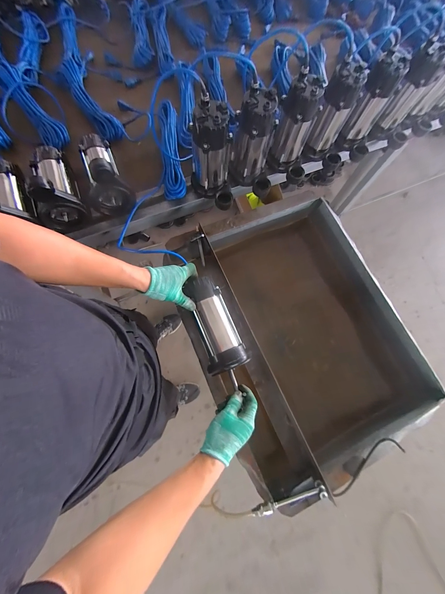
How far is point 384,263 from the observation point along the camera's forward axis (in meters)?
1.522

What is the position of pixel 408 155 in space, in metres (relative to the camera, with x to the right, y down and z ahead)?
(1.493, -1.134, 1.812)

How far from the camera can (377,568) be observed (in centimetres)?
109.7

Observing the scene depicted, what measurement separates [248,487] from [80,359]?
1210 mm

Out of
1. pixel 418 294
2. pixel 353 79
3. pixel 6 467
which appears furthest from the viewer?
pixel 418 294

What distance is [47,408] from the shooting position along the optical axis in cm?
21.3

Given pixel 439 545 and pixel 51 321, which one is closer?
pixel 51 321

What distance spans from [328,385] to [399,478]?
3.502 ft

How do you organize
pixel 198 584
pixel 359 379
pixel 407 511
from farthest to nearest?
pixel 407 511 → pixel 198 584 → pixel 359 379

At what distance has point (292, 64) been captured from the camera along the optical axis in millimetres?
949

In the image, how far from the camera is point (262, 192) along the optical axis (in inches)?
28.43

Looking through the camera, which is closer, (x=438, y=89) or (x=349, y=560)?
(x=438, y=89)

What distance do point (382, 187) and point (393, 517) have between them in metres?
1.965

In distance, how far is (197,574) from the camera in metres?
1.056

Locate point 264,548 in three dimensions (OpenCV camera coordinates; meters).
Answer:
(0.196, 1.180, 1.060)

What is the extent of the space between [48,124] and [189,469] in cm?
101.5

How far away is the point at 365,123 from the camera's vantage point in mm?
747

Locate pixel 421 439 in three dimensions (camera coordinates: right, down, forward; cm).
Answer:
(111.9, 79.9, 127.0)

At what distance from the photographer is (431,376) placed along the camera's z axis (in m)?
0.628

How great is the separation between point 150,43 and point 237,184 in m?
0.709

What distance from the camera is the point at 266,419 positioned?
72.3 centimetres

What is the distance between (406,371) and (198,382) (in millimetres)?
985

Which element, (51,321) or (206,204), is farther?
(206,204)
